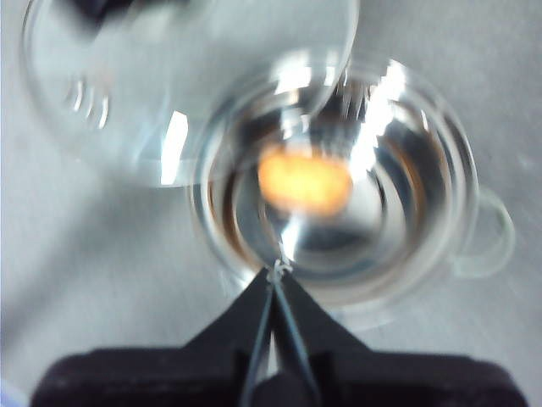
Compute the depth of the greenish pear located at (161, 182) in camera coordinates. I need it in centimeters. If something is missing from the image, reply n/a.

n/a

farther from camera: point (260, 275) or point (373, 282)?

point (373, 282)

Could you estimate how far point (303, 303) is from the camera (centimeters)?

10.1 cm

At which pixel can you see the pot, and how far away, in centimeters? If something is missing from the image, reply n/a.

(339, 187), 33.8 cm

